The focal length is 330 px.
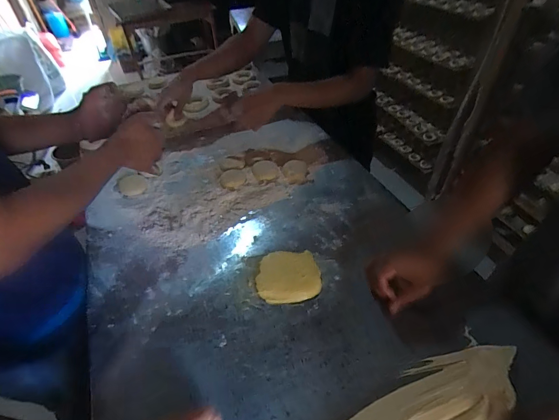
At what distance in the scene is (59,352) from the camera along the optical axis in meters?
0.537

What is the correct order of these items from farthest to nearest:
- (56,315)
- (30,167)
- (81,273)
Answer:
1. (30,167)
2. (81,273)
3. (56,315)

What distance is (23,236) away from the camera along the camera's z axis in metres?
0.387

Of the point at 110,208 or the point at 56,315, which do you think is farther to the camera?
the point at 110,208

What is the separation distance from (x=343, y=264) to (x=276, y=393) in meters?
0.244

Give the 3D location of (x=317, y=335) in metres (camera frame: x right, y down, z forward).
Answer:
(0.057, 0.191, 0.499)

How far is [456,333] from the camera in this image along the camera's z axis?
0.498 m

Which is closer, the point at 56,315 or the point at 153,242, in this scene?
the point at 56,315

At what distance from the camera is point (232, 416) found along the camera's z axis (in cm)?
42.3

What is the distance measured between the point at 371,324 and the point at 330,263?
0.431 ft

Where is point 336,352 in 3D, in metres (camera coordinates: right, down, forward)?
(0.084, 0.209, 0.481)

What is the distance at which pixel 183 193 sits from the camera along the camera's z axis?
75.0 cm

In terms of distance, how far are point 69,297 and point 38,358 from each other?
0.326 ft

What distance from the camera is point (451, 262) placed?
1.777 feet

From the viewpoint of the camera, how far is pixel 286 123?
960 mm

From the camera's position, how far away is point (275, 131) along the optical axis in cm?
95.5

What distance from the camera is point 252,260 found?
59.6 centimetres

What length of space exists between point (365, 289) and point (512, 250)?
234 millimetres

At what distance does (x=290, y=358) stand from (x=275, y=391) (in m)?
0.049

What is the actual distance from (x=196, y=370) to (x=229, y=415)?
0.258ft

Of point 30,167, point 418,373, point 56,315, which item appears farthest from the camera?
point 30,167

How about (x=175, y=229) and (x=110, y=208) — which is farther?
(x=110, y=208)

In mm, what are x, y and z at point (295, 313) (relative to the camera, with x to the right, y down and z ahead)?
(25, 166, 525)
